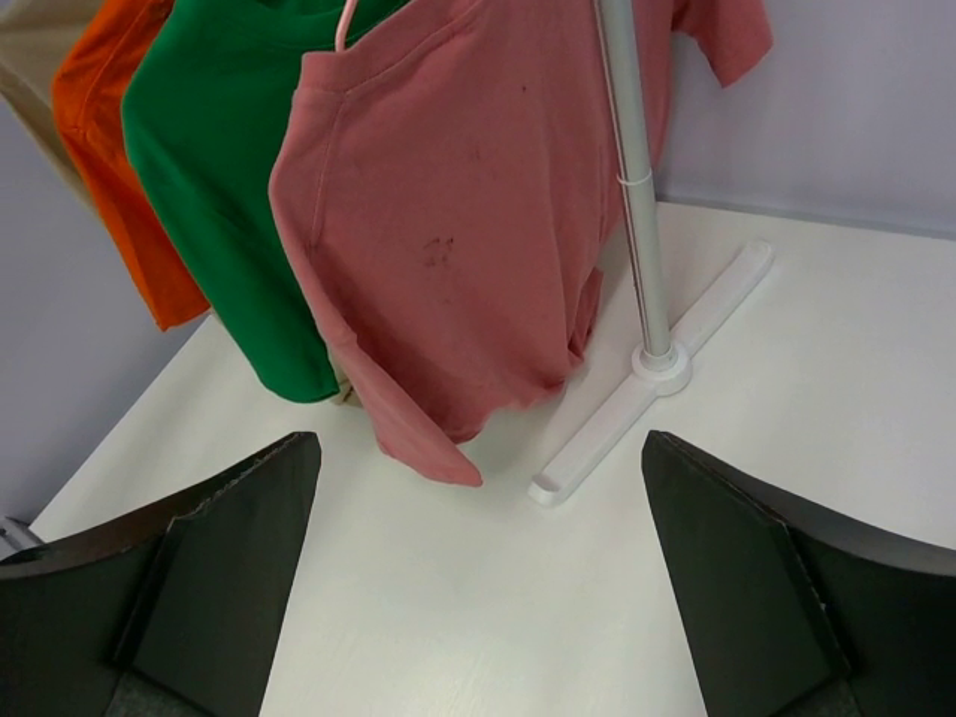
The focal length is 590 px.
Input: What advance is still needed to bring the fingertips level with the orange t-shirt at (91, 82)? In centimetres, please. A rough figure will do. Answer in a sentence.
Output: The forward offset of the orange t-shirt at (91, 82) from the gripper's fingertips along the gripper's pointing direction is 32 centimetres.
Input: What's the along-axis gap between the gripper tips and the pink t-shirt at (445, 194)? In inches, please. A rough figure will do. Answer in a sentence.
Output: The along-axis distance from the fingertips to the pink t-shirt at (445, 194) works out to 9 inches.
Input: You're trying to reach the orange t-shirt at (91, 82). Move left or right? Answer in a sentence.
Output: Relative to the end effector, the orange t-shirt at (91, 82) falls on the left.
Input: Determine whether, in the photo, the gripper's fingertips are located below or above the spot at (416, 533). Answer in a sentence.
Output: The gripper's fingertips appear above the spot at (416, 533) in the photo.
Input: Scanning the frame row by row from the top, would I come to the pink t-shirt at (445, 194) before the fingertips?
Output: Yes.
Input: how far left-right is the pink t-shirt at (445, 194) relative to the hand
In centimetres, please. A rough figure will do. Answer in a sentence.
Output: Measured sideways from the fingers, the position of the pink t-shirt at (445, 194) is 2 centimetres left.
